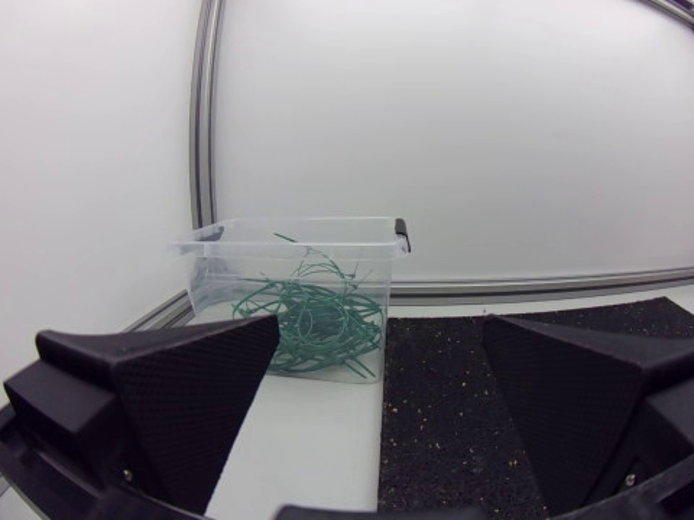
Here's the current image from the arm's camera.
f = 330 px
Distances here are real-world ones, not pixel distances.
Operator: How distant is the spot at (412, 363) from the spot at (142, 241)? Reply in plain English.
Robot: The distance is about 45.5 cm.
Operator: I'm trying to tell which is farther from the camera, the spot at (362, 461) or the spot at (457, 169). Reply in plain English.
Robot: Looks like the spot at (457, 169).
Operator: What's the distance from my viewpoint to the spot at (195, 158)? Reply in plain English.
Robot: Approximately 58.2 cm.
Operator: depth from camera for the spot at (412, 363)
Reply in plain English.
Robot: Roughly 39.1 cm.
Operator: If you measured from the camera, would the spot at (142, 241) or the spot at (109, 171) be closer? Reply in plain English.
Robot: Going with the spot at (109, 171).
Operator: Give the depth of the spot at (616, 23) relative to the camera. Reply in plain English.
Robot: The depth is 40.3 cm.
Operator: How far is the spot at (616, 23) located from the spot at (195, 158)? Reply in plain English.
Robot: They're about 98.9 cm apart.
